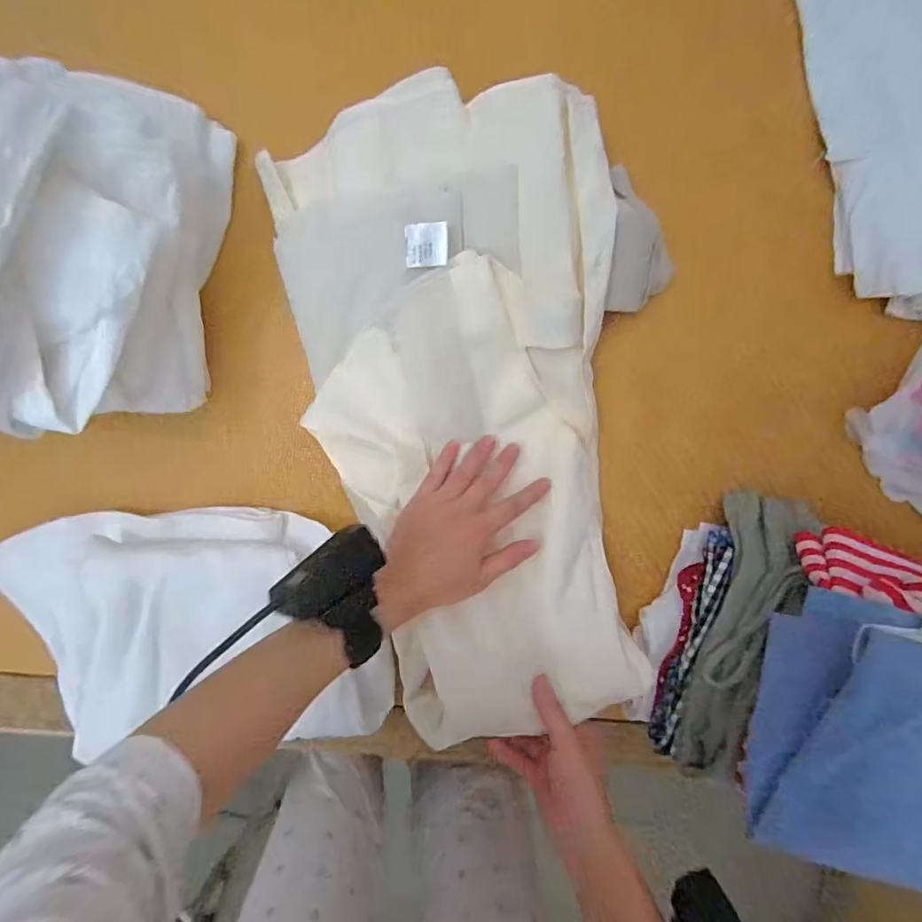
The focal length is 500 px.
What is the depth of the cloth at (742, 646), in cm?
45.0
